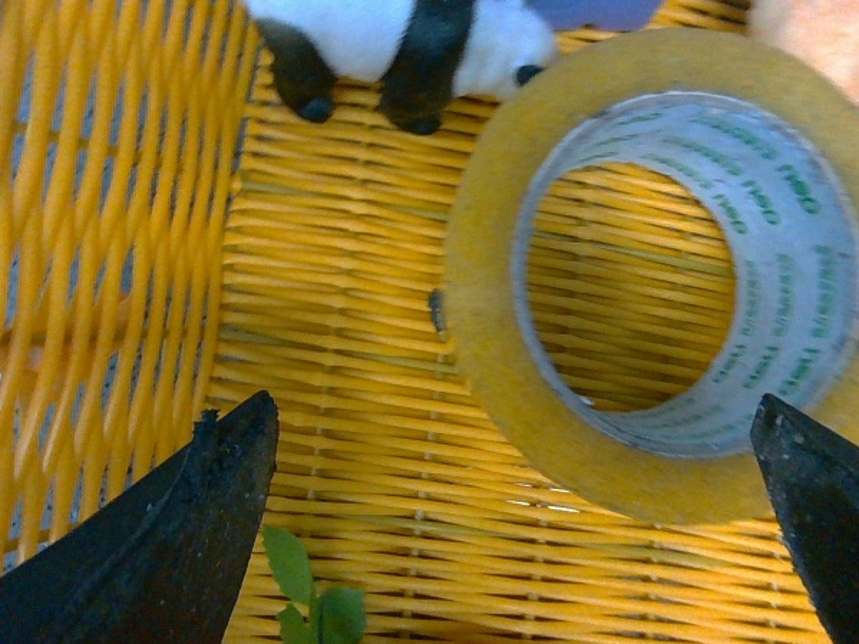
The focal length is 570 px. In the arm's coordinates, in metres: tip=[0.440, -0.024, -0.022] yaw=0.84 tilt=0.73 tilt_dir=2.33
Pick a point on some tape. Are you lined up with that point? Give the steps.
Tape: at (714, 111)
Where the gripper would land if lowered straight down: (499, 415)
Gap right in the image: about 0.048 m
Gap up in the image: about 0.070 m
Image right, in the arm's axes = (cos(yaw), sin(yaw)) = (cos(0.84), sin(0.84)) = (0.667, 0.745)
Image up, in the arm's axes = (-sin(yaw), cos(yaw)) = (-0.745, 0.667)
Move = gap right * image right + gap up * image up = 0.048 * (0.667, 0.745) + 0.070 * (-0.745, 0.667) = (-0.020, 0.082) m
Target = tip + move = (0.440, -0.024) + (-0.020, 0.082) = (0.420, 0.058) m
Length of the move = sqrt((-0.020)^2 + 0.082^2) = 0.084 m
Lined up (within 0.02 m)? 0.084 >= 0.02, so no
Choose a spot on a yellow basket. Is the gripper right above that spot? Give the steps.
Yellow basket: at (208, 250)
Where the gripper would land if lowered straight down: (499, 415)
Gap right in the image: about -0.075 m
Gap up in the image: about 0.043 m
Image right, in the arm's axes = (cos(yaw), sin(yaw)) = (cos(0.84), sin(0.84)) = (0.667, 0.745)
Image up, in the arm's axes = (-sin(yaw), cos(yaw)) = (-0.745, 0.667)
Move = gap right * image right + gap up * image up = -0.075 * (0.667, 0.745) + 0.043 * (-0.745, 0.667) = (-0.082, -0.027) m
Target = tip + move = (0.440, -0.024) + (-0.082, -0.027) = (0.358, -0.051) m
Length of the move = sqrt((-0.082)^2 + (-0.027)^2) = 0.086 m
Lined up (within 0.02 m)? 0.086 >= 0.02, so no
